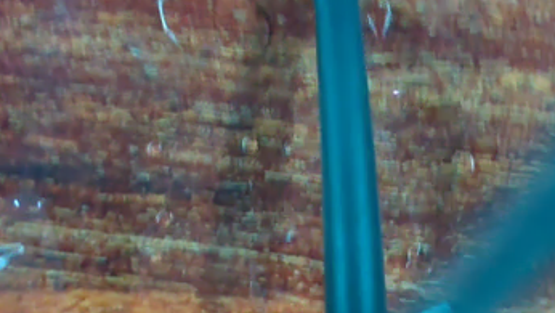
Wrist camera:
- Tell me how far it is between the surface at x=167, y=12 and the surface at x=435, y=81.
- 10.4 centimeters
- Depth to the surface at x=435, y=81, please.
- 27.4 centimeters
- Quick one: depth of the surface at x=196, y=222?
- 28.7 centimeters
- I want to know how far the surface at x=196, y=10 is from the camera.
- 28.1 centimeters
